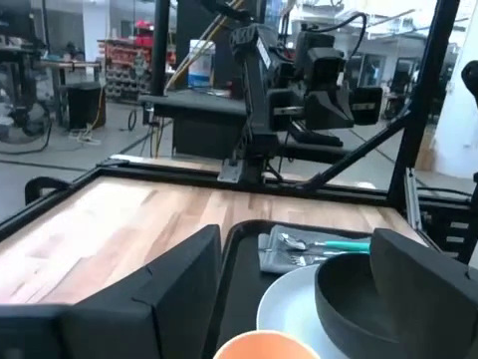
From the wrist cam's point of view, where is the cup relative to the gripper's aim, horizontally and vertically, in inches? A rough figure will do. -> Translate 1 inch left and 6 inches down.
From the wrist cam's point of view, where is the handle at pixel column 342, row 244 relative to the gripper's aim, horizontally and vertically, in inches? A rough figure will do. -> Translate 4 inches right and 9 inches down.
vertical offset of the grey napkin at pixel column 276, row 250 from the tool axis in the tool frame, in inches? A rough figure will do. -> Move the gripper 8 inches down.
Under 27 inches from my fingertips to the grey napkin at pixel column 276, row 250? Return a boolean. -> true
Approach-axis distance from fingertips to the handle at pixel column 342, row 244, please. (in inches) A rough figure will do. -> 14 inches.
